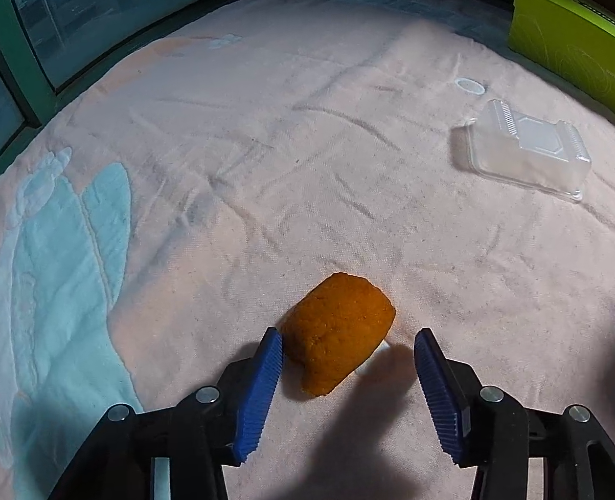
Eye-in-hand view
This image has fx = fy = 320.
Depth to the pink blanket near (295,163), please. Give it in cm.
Roughly 17.9 cm.
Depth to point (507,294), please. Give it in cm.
Roughly 12.6 cm.
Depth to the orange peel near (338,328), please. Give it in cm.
Roughly 11.2 cm.
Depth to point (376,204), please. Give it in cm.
Roughly 15.9 cm.
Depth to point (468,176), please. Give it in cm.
Roughly 16.3 cm.
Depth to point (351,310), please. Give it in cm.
Roughly 11.5 cm.
